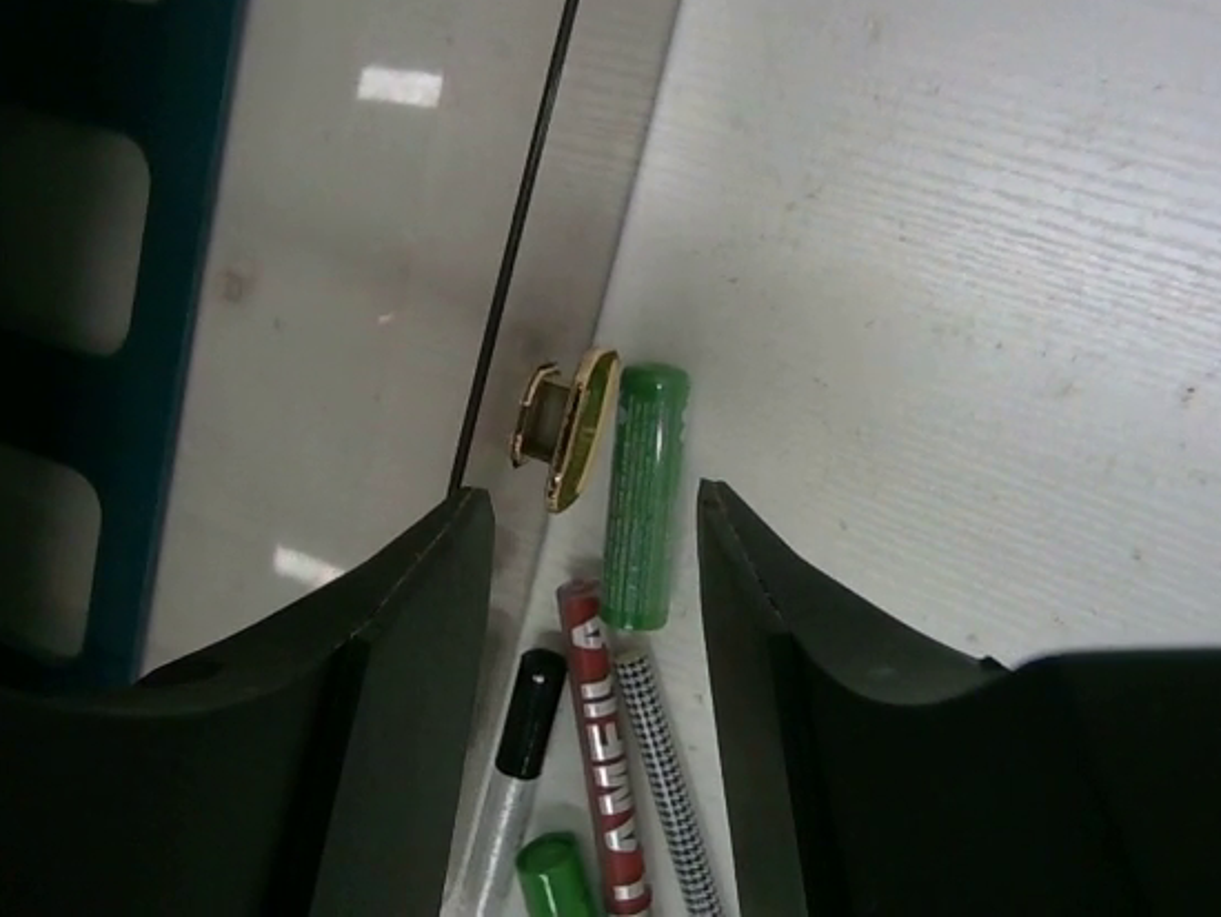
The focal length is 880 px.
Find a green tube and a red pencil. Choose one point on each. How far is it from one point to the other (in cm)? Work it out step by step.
Green tube: pixel (642, 496), depth ≈ 22.4 cm
Red pencil: pixel (602, 751), depth ≈ 24.0 cm
Offset in the image plane ≈ 7.3 cm
Depth offset = 24.0 − 22.4 = 1.6 cm
Distance = √(offset in the image plane² + depth offset²) = √(7.3² + 1.6²) = 7.5 cm
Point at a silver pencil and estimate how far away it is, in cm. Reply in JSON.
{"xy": [513, 751], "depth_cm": 25.0}
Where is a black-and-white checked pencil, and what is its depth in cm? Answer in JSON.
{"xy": [675, 795], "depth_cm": 24.4}
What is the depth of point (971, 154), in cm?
20.8
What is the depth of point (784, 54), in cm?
21.6
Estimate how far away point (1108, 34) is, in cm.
19.8
